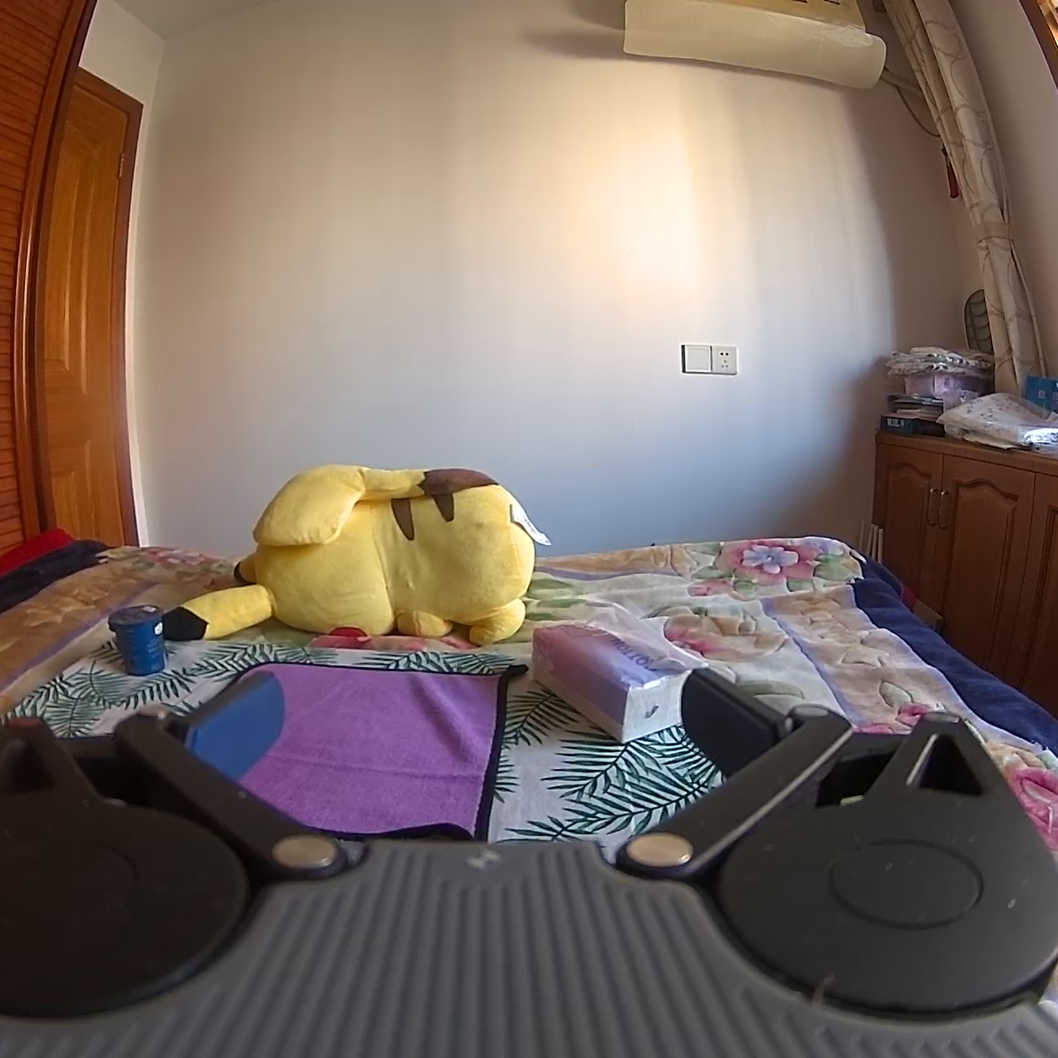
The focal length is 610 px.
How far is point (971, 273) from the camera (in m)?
1.368
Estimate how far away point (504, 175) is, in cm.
155.2
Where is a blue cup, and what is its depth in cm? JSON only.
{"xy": [137, 626], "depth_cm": 55.9}
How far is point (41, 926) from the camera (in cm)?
3.6
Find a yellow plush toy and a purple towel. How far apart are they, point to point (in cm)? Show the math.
Yellow plush toy: pixel (417, 553), depth ≈ 75.1 cm
Purple towel: pixel (353, 751), depth ≈ 45.0 cm
Gap in the image plane ≈ 15.0 cm
Depth gap = 75.1 - 45.0 = 30.1 cm
Straight-line distance = √(gap in the image plane² + depth gap²) = √(15.0² + 30.1²) = 33.6 cm
